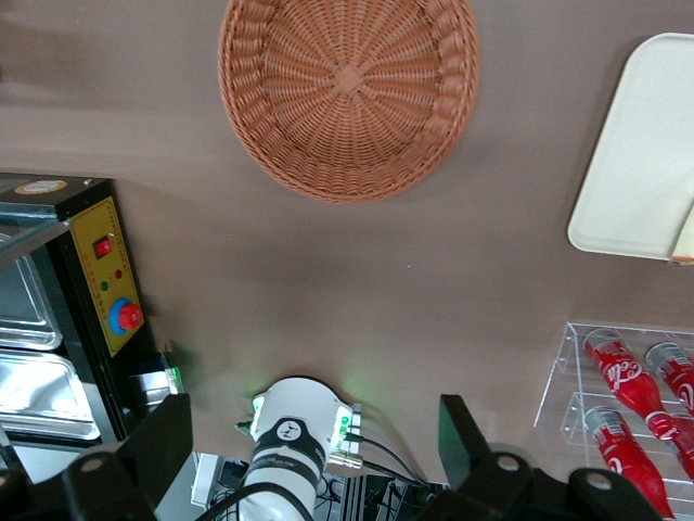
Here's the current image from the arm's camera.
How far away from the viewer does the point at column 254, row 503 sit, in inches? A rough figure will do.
It's about 23 in away.

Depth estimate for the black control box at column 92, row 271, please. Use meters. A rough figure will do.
About 0.59 m.

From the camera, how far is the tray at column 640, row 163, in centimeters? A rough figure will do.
It's about 52 cm away.

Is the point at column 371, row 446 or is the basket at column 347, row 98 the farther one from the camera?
The point at column 371, row 446 is farther.

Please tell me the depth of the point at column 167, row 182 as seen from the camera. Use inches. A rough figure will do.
Roughly 24 in.

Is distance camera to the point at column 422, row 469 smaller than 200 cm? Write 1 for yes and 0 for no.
1

